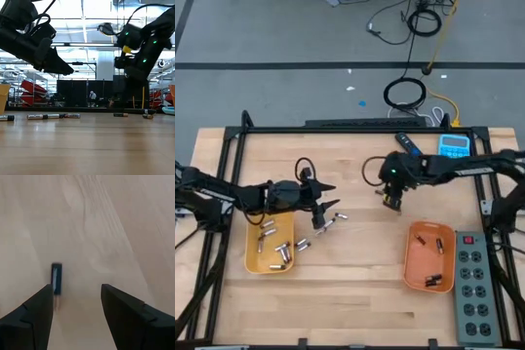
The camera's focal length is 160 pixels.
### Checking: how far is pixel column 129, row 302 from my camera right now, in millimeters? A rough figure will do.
80

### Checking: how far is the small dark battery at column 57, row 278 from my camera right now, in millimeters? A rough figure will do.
149

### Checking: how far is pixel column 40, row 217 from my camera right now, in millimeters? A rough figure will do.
161

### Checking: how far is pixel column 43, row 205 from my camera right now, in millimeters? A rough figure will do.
164

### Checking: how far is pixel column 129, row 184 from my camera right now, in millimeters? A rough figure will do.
191

